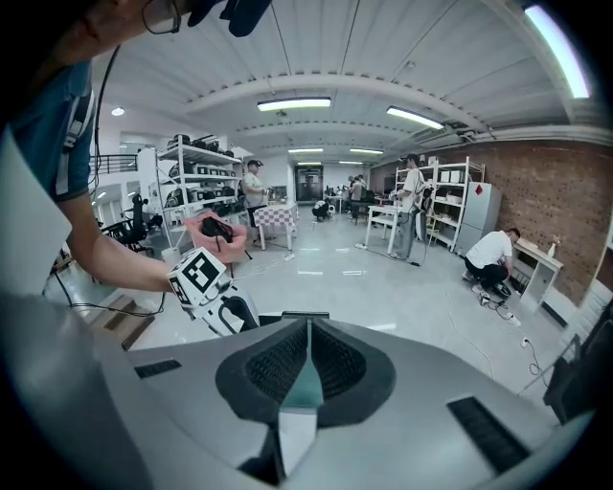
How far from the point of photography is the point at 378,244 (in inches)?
117.83

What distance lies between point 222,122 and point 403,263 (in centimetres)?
514.2

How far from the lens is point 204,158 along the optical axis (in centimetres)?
224.0

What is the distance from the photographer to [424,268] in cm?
199.9

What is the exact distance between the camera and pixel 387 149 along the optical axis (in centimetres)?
465.5

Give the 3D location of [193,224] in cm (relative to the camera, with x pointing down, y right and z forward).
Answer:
(-29.7, -167.6, 175.6)

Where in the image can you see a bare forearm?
[115, 256]

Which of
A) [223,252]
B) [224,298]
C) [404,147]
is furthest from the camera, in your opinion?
[404,147]

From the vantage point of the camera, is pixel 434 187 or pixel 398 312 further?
pixel 434 187

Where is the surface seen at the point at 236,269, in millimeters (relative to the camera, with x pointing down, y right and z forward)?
(394, -1173, 2145)

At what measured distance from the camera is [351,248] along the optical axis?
2862 mm

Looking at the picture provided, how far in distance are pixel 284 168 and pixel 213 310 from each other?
571.9 cm

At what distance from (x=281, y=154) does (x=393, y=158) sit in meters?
4.45

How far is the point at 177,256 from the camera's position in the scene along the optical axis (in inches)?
76.38

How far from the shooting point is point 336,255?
259.9 cm

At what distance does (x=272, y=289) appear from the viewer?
68.09 inches

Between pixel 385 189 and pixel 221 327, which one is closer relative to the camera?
pixel 221 327

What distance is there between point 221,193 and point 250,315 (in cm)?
348.4
